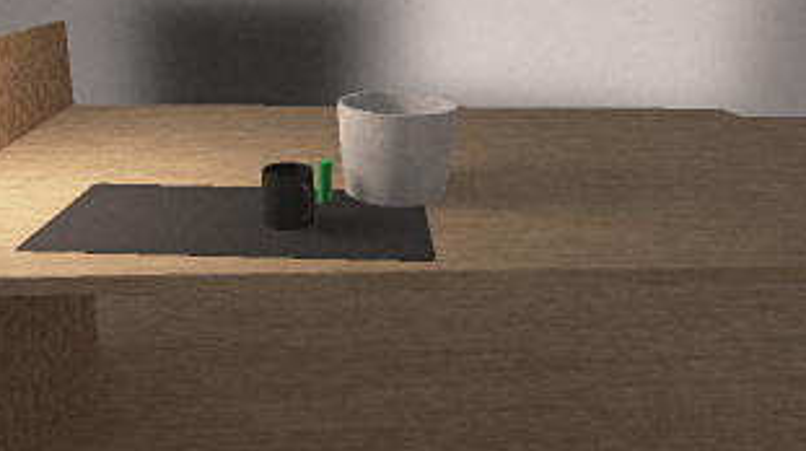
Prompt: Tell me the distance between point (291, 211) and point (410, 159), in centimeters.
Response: approx. 23 centimeters

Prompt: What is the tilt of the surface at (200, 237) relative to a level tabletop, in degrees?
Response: approx. 0°

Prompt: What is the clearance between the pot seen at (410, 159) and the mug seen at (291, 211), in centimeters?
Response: approx. 11 centimeters

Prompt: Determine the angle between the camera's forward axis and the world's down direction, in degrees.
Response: approx. 69°

